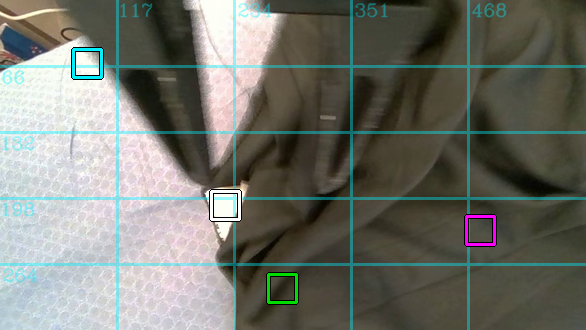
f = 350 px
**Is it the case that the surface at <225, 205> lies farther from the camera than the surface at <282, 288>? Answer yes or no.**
Yes.

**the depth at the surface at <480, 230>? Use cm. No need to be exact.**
15

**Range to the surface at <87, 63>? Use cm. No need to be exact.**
25

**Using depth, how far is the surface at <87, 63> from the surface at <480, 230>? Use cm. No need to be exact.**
27

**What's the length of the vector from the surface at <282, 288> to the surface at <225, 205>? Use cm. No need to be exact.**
6

